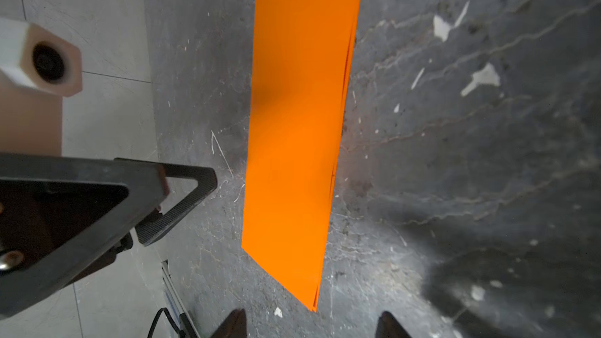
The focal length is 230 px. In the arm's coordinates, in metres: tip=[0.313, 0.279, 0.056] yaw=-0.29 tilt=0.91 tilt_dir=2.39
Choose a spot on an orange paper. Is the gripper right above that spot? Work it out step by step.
Orange paper: pixel (305, 16)
Spot straight below the gripper: (370, 283)
Gap right in the picture ~ -0.045 m
Gap up in the picture ~ 0.140 m
Picture right, in the arm's axes = (cos(yaw), sin(yaw)) = (cos(-0.29), sin(-0.29)) = (0.958, -0.286)
Picture up, in the arm's axes = (-sin(yaw), cos(yaw)) = (0.286, 0.958)
Move = gap right * picture right + gap up * picture up = -0.045 * (0.958, -0.286) + 0.140 * (0.286, 0.958) = (-0.003, 0.147) m
New position = tip + move = (0.313, 0.279) + (-0.003, 0.147) = (0.310, 0.426) m
Distance to move = sqrt((-0.003)**2 + 0.147**2) = 0.147 m
Lined up (within 0.02 m)? 0.147 >= 0.02, so no
